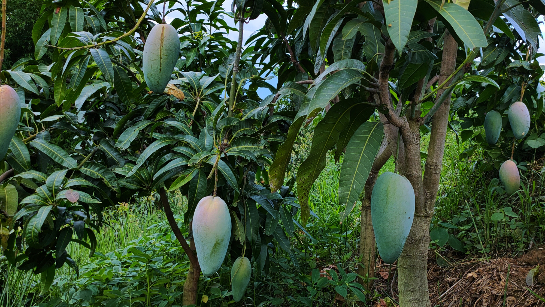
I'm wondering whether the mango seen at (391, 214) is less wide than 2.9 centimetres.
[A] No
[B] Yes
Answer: A
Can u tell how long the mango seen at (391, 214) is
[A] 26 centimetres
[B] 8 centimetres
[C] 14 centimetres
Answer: C
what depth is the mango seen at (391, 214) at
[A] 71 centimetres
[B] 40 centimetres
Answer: A
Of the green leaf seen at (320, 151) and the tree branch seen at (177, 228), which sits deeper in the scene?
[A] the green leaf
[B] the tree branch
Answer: B
